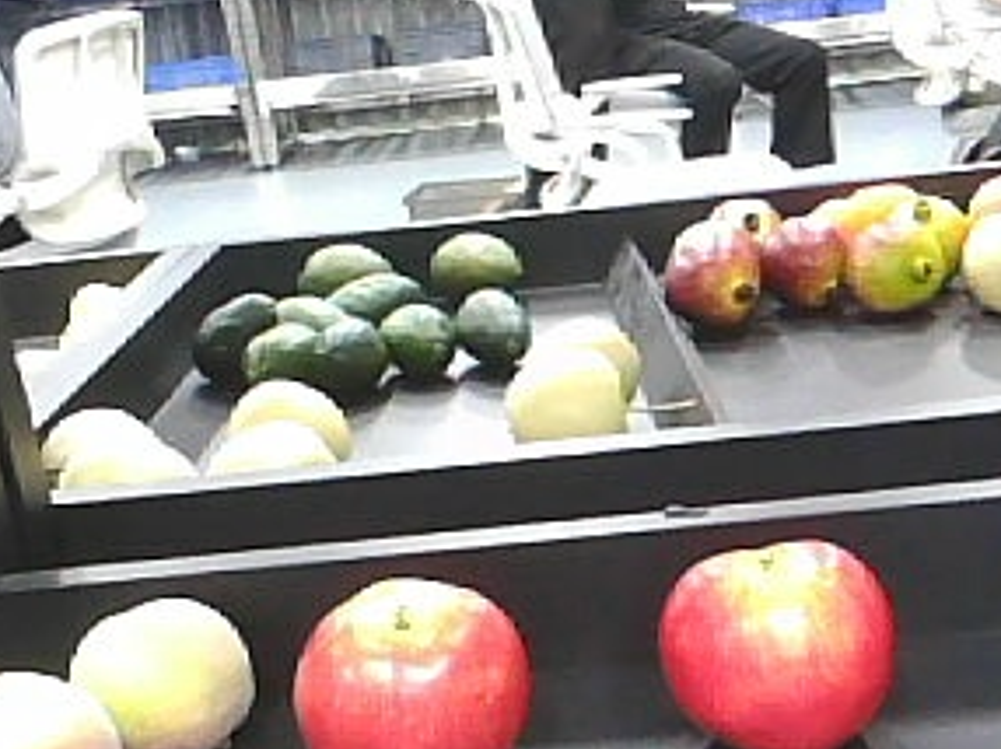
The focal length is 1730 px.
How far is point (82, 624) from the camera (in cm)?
82.3
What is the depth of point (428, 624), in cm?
70.2
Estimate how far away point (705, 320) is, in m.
1.36
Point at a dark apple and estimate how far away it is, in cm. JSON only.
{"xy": [775, 631], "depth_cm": 68.9}
